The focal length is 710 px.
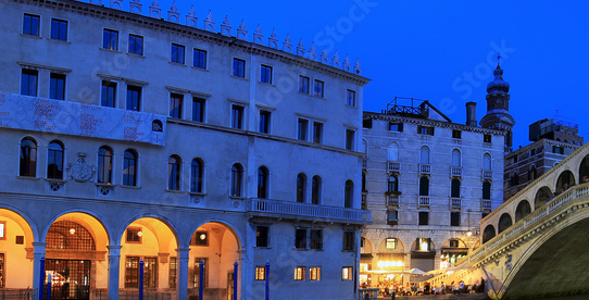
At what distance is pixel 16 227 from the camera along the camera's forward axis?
110 feet

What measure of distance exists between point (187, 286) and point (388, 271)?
16.7 m

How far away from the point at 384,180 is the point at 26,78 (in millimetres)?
25377

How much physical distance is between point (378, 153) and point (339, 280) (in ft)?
46.4

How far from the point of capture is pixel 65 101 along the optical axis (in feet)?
99.0

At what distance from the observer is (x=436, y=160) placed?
4946cm

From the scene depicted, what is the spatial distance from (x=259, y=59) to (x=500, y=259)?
16.9 metres

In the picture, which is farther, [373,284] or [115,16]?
[373,284]

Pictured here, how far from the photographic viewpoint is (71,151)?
99.4 ft

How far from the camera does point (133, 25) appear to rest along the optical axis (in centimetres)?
3203

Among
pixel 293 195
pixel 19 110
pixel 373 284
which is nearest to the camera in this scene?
pixel 19 110

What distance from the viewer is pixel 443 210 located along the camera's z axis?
49596 mm

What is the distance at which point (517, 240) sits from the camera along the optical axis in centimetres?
3654

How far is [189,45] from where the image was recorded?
33.2 metres

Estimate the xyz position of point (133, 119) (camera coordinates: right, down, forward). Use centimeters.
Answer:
(-677, -128, 3122)

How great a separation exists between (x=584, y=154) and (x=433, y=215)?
1265 centimetres

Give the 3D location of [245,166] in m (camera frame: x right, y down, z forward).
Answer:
(-2.28, 0.82, 34.00)

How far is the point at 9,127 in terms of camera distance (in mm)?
29181

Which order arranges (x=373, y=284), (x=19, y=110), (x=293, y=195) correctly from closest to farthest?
(x=19, y=110) < (x=293, y=195) < (x=373, y=284)

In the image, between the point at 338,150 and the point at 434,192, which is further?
the point at 434,192

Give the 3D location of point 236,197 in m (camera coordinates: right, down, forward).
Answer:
(-2.66, 2.22, 33.49)

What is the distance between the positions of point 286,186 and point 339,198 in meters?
3.59

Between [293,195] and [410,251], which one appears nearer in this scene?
[293,195]
